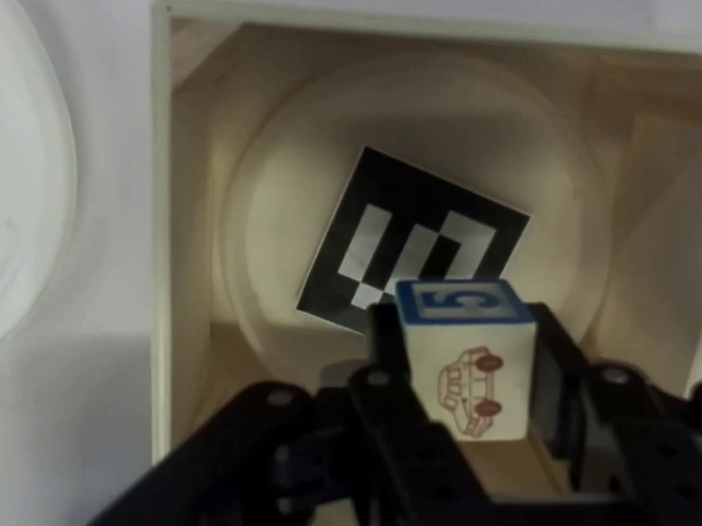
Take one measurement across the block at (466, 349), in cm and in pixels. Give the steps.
Actual size ≈ 3.9 cm
Opposite edges: (465, 280), (469, 440)
Size in pixels = √((469 − 465)² + (440 − 280)²) = 160 px
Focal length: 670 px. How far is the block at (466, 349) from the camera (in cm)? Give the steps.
Distance = focal length × actual size ÷ size in pixels = 670 × 3.9 ÷ 160 = 16.3 cm
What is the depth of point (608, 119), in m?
0.199
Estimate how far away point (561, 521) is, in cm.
9.2
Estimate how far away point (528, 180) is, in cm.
20.4
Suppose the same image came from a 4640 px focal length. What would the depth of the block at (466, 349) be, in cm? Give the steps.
Distance = focal length × actual size ÷ size in pixels = 4640 × 3.9 ÷ 160 = 113.1 cm
